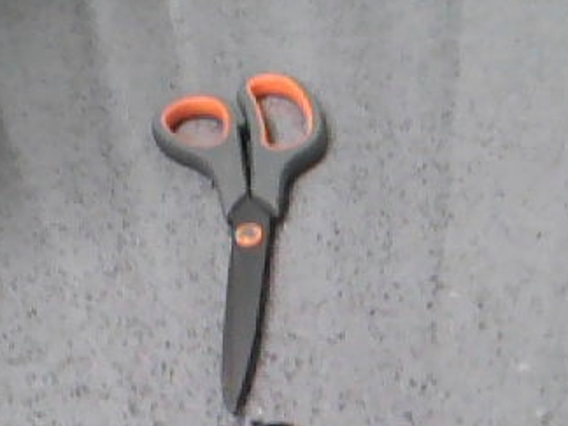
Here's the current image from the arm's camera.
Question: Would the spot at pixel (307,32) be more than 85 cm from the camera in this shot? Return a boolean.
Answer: false

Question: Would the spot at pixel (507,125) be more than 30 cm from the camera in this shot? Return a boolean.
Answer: true

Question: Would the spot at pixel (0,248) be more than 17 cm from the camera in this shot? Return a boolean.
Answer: true

